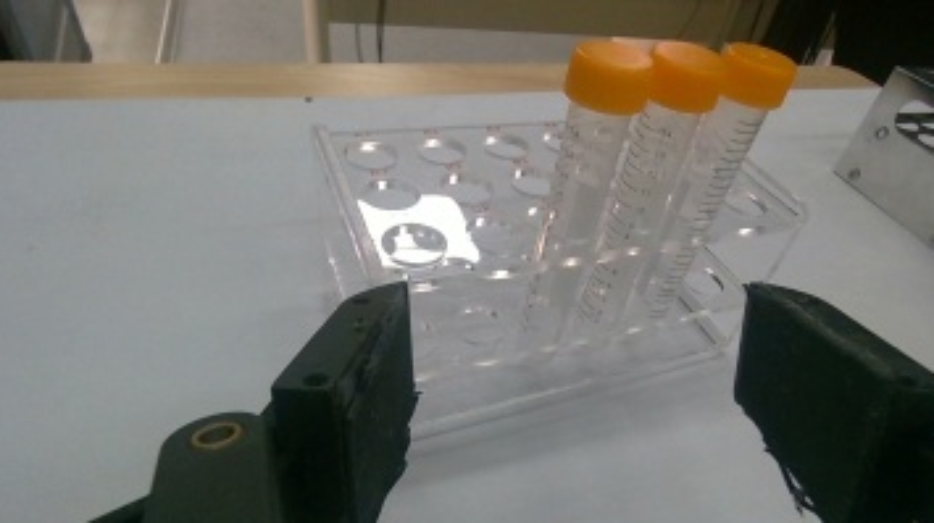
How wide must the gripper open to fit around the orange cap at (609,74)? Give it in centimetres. 2.0
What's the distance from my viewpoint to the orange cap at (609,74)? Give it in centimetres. 13.3
